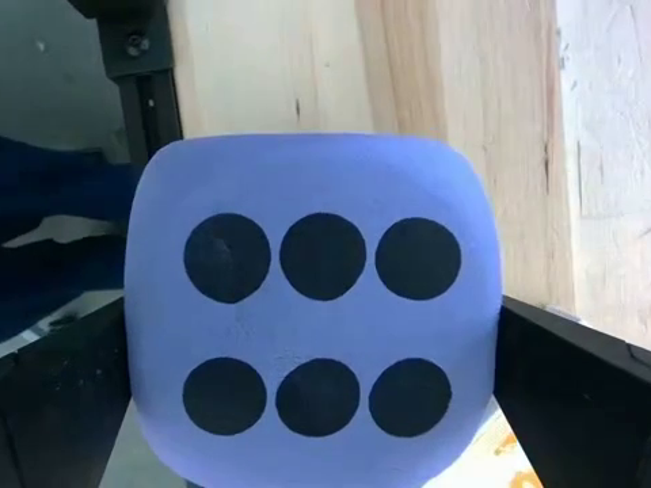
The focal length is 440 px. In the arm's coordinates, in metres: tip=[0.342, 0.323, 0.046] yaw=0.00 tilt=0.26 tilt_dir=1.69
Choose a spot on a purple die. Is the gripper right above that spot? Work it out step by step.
Purple die: pixel (311, 305)
Where the gripper would land: (318, 317)
Gap right in the image: about -0.003 m
Gap up in the image: about 0.008 m
Image right, in the arm's axes = (cos(yaw), sin(yaw)) = (cos(0.00), sin(0.00)) = (1.000, 0.000)
Image up, in the arm's axes = (-sin(yaw), cos(yaw)) = (0.000, 1.000)
Move = gap right * image right + gap up * image up = -0.003 * (1.000, 0.000) + 0.008 * (0.000, 1.000) = (-0.003, 0.008) m
Target = tip + move = (0.342, 0.323) + (-0.003, 0.008) = (0.339, 0.331) m
Distance to move = sqrt((-0.003)^2 + 0.008^2) = 0.009 m
Lined up (within 0.02 m)? 0.009 < 0.02, so yes
